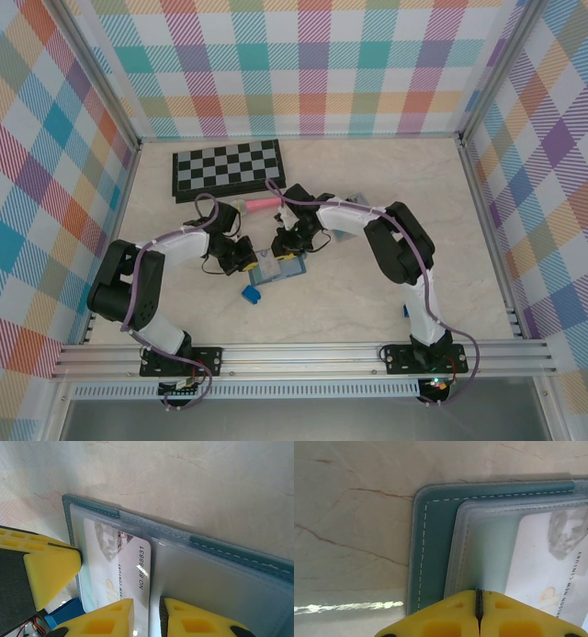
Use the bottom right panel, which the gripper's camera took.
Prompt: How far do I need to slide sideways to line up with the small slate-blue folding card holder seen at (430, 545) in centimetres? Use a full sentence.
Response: In the left-right direction, the small slate-blue folding card holder seen at (430, 545) is displaced from the claw by 1.5 cm left.

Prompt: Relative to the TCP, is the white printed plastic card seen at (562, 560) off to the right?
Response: Yes.

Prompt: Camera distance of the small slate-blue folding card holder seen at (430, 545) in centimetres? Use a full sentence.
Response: Looking through the camera, the small slate-blue folding card holder seen at (430, 545) is about 8.0 cm away.

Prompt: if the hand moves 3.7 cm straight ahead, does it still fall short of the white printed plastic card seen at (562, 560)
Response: No.

